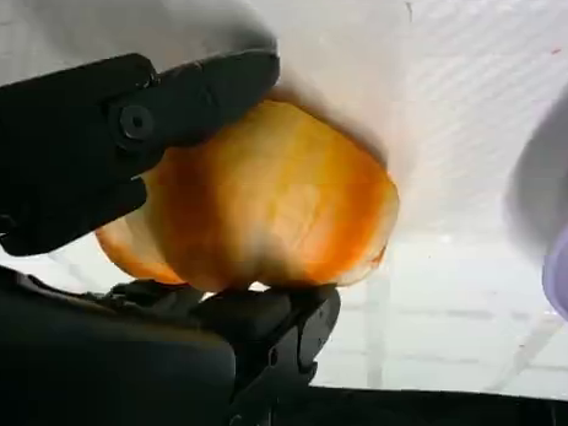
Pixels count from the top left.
Question: What's the depth of the surface at (441, 409) in this frame? (Unit: cm) A rough figure will do.
Answer: 66 cm

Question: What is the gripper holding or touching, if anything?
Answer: An orange-brown bread-like item

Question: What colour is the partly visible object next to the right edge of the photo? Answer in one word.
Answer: Purple

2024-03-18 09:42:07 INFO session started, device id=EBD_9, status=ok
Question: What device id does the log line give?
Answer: EBD_9

Question: how far away is the bun at (263, 215) from the camera in this shot
(Unit: cm) A rough figure will do.
Answer: 12 cm

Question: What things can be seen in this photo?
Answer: A black gripper, an orange-brown bread-like item, a pale surface and part of a light purple object are in view.

Question: How far off is the surface at (461, 124) from whoever took this picture? (Unit: cm) A rough figure will do.
Answer: 14 cm

Question: What's the depth of the surface at (58, 68) in this frame? (Unit: cm) A rough figure will do.
Answer: 14 cm

